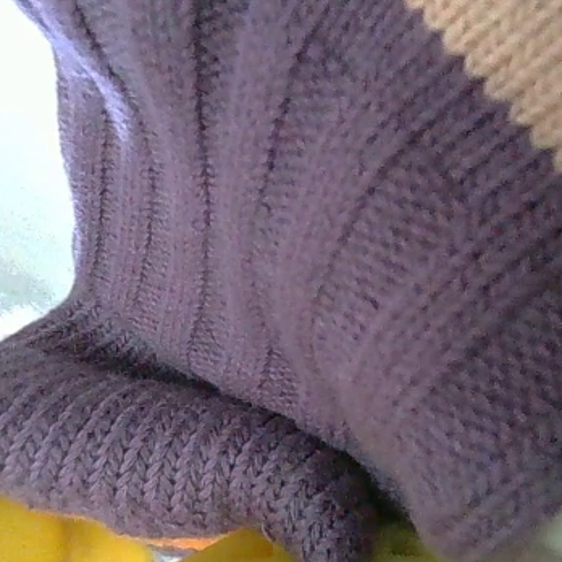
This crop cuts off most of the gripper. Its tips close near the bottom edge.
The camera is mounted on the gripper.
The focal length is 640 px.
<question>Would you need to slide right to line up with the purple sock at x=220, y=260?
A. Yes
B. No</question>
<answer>B</answer>
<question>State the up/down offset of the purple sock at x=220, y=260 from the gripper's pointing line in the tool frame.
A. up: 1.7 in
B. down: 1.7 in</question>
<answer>A</answer>
